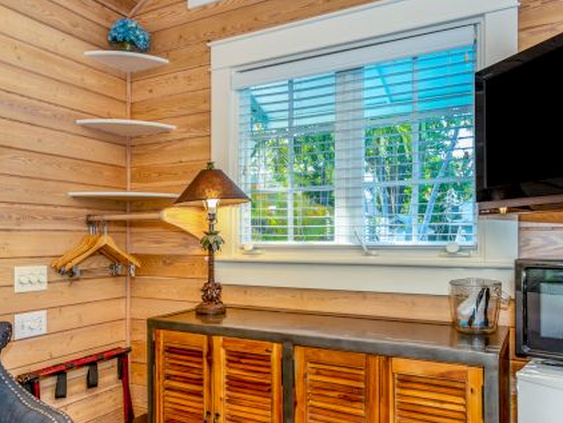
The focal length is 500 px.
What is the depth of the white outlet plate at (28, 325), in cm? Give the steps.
Endpoints: (13, 325), (47, 325)
Physical size ≈ 16.8 cm
Size in pixels = 47 - 13 = 34 px
Distance from the camera = focal length · physical size / size in pixels = 500 · 16.8 / 34 = 247.1 cm
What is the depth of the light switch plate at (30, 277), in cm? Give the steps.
Endpoints: (13, 279), (48, 279)
Physical size ≈ 17.0 cm
Size in pixels = 48 - 13 = 35 px
Distance from the camera = focal length · physical size / size in pixels = 500 · 17.0 / 35 = 242.9 cm
